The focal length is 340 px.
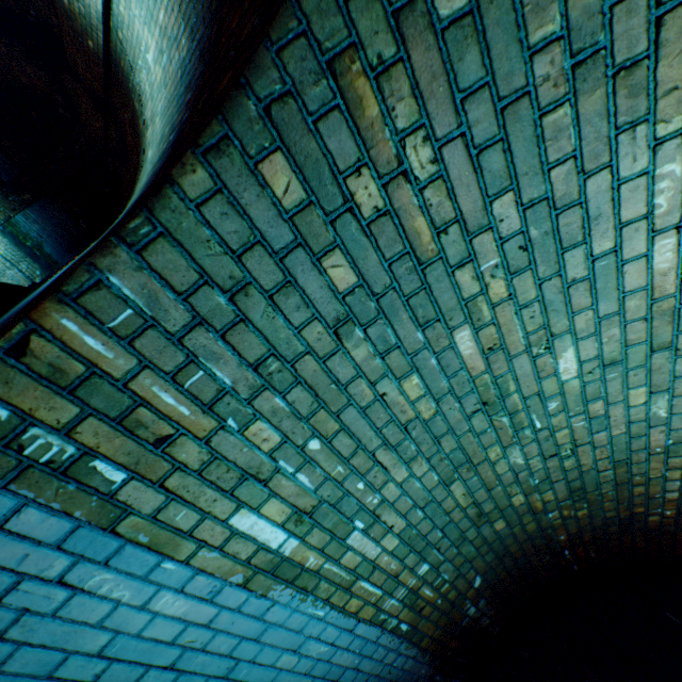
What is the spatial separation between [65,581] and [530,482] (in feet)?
7.51

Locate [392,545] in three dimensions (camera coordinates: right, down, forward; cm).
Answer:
(28, 111, 185)

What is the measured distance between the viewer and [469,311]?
131 centimetres

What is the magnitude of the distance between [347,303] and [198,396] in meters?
0.56

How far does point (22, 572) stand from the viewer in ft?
3.11

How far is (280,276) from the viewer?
103 centimetres

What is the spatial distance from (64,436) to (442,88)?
1.35 m

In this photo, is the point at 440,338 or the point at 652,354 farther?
the point at 652,354

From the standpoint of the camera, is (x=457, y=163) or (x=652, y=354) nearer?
(x=457, y=163)

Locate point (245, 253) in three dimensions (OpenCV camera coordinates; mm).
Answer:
(-269, -248, 963)

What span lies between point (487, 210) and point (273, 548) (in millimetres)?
1514

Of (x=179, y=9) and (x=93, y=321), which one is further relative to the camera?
(x=179, y=9)

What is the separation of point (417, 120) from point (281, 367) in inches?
32.6

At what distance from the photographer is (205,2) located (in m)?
1.97

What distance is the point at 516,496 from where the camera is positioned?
218 centimetres

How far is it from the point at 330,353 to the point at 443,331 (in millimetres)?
464

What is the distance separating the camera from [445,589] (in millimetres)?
2350

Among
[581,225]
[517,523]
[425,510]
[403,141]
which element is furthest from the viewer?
[517,523]

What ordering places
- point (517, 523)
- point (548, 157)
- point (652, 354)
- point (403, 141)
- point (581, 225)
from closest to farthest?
point (403, 141), point (548, 157), point (581, 225), point (652, 354), point (517, 523)

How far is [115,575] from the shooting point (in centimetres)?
109

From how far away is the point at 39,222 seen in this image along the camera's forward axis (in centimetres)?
1175

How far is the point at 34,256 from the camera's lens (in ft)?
38.9

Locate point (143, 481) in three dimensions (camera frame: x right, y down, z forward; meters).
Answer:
(-0.61, 0.43, 1.05)
